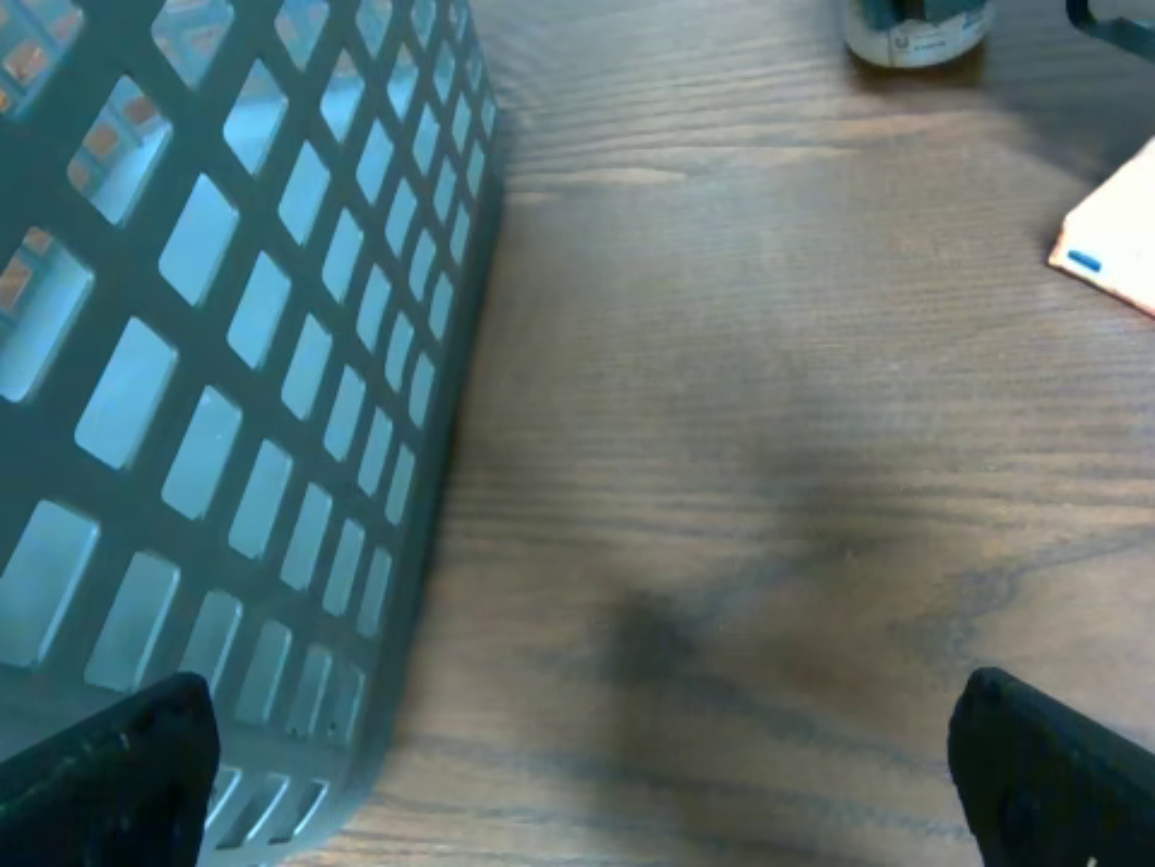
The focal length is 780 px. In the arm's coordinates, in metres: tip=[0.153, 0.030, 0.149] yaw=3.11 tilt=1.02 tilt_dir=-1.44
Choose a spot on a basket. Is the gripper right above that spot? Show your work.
Basket: pixel (152, 205)
Going straight down, the gripper lands at: (708, 823)
Error right in the image ≈ -0.073 m
Error up in the image ≈ 0.085 m
Image right, in the arm's axes = (cos(yaw), sin(yaw)) = (cos(3.11), sin(3.11)) = (-1.000, 0.032)
Image up, in the arm's axes = (-sin(yaw), cos(yaw)) = (-0.032, -1.000)
Move = error right × image right + error up × image up = -0.073 × (-1.000, 0.032) + 0.085 × (-0.032, -1.000) = (0.070, -0.087) m
Goal = tip + move = (0.153, 0.030) + (0.070, -0.087) = (0.223, -0.057) m
Length of the move = √(0.070² + (-0.087)²) = 0.112 m
Lined up (within 0.02 m)? 0.112 ≥ 0.02, so no
